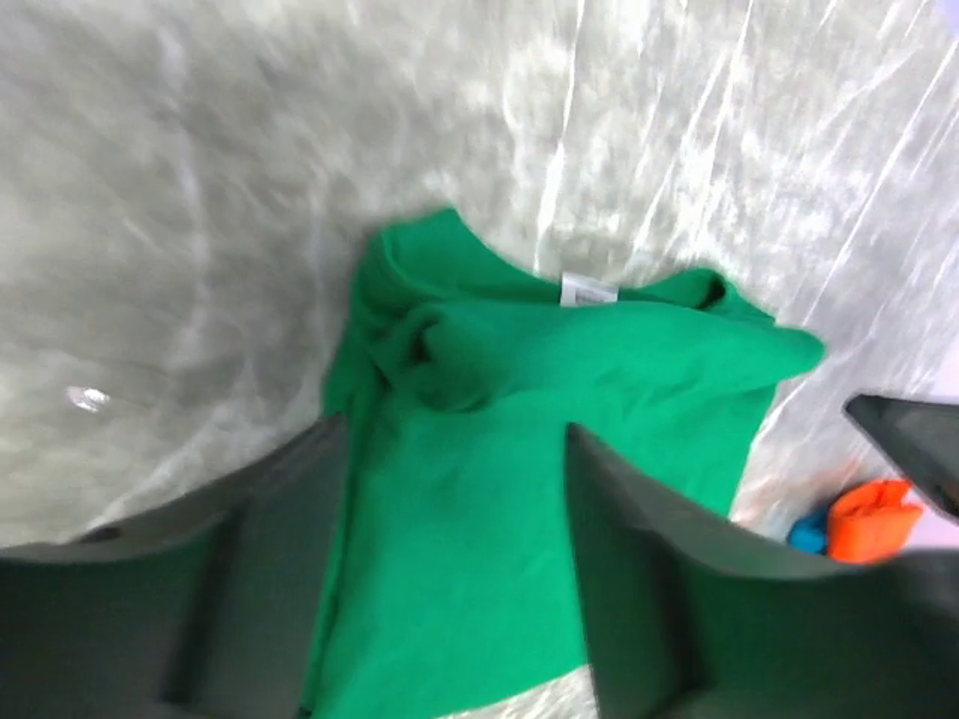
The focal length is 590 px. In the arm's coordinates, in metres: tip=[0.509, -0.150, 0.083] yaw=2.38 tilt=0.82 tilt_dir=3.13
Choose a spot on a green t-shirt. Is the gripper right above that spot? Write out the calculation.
Green t-shirt: at (441, 471)
Where the gripper would land: (361, 373)
Error right in the picture ≈ 0.028 m
Error up in the picture ≈ -0.045 m
Picture right, in the arm's axes = (cos(yaw), sin(yaw)) = (cos(2.38), sin(2.38)) = (-0.724, 0.690)
Picture up, in the arm's axes = (-sin(yaw), cos(yaw)) = (-0.690, -0.724)
Move = error right × picture right + error up × picture up = 0.028 × (-0.724, 0.690) + (-0.045) × (-0.690, -0.724) = (0.011, 0.052) m
Goal = tip + move = (0.509, -0.150) + (0.011, 0.052) = (0.520, -0.098) m
Length of the move = √(0.011² + 0.052²) = 0.053 m
Lined up (within 0.02 m)? 0.053 ≥ 0.02, so no
